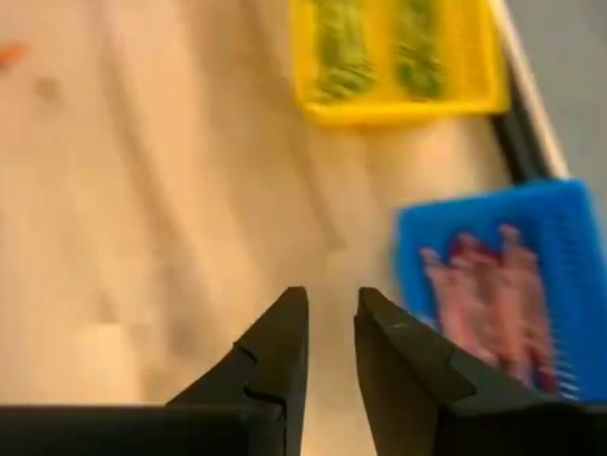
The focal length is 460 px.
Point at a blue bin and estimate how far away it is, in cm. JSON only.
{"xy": [546, 206], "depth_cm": 27.0}
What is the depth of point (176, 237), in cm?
28.5
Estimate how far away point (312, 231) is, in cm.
29.4
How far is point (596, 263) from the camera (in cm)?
25.1
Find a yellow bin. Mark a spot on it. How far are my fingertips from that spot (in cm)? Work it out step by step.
Where the fingertips would meet: pixel (340, 314), depth: about 10.9 cm
Yellow bin: pixel (372, 24), depth: about 30.9 cm
Ahead = object depth - fingertip depth = 30.9 - 10.9 = 20.0 cm
Right of the fingertips: about 4.2 cm
Down from the fingertips: about -16.2 cm
Straight-line distance = sqrt(ahead^2 + right^2 + down^2) = sqrt(20.0^2 + 4.2^2 + (-16.2)^2) = 26.1 cm
